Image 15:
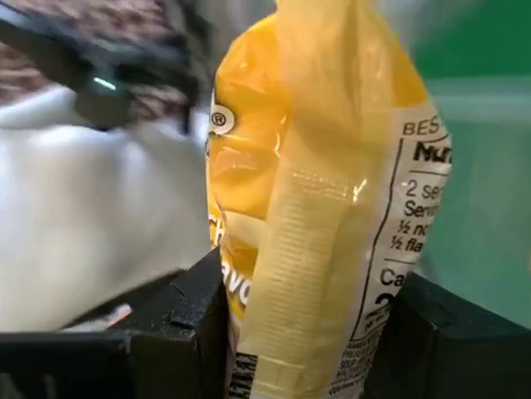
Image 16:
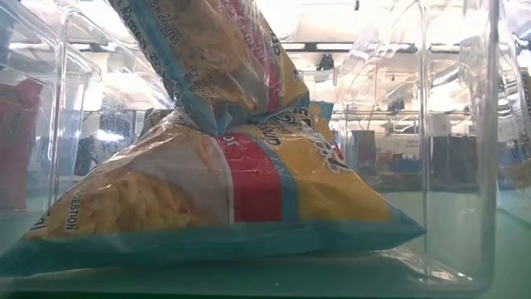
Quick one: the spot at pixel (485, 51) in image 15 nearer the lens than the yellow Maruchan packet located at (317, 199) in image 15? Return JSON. {"estimate": false}
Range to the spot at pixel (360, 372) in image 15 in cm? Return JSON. {"estimate_cm": 7.7}
